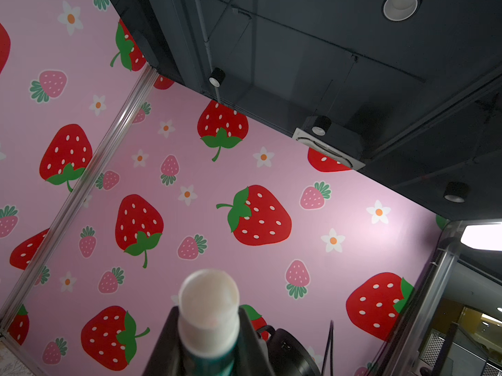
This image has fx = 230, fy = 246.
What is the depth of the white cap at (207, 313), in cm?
6.7
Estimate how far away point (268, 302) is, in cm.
63.1
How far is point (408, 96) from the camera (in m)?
2.359
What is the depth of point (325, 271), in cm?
62.4
